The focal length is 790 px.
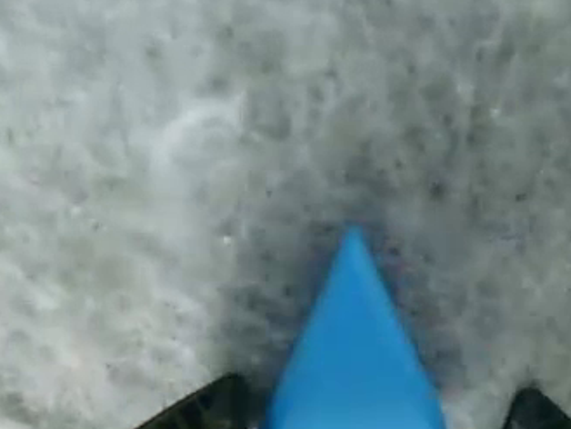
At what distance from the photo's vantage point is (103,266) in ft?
0.346

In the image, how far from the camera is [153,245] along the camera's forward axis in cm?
10.4

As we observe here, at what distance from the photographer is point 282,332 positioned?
109 millimetres

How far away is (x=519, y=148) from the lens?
9.6cm

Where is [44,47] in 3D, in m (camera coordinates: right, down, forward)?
(-0.028, -0.019, 0.094)

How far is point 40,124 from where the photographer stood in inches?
3.83

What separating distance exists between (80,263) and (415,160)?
0.046m

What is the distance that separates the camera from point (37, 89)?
96 millimetres

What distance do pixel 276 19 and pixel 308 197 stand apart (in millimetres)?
22

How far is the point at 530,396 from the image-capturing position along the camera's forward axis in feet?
0.358

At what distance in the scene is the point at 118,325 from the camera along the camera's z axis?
0.358ft

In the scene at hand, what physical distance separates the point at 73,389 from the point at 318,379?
0.038 m

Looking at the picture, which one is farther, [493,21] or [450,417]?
[450,417]

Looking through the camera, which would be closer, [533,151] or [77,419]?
[533,151]

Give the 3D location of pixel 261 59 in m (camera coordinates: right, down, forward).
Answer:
(-0.003, -0.018, 0.093)

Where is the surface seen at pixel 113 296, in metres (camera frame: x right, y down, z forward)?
(-0.024, 0.011, 0.107)

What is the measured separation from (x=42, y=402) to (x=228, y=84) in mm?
56

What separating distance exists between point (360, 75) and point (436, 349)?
0.132 feet

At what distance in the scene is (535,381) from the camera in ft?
0.363

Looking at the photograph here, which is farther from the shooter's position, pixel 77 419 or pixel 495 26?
pixel 77 419

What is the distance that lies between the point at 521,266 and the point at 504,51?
28 mm
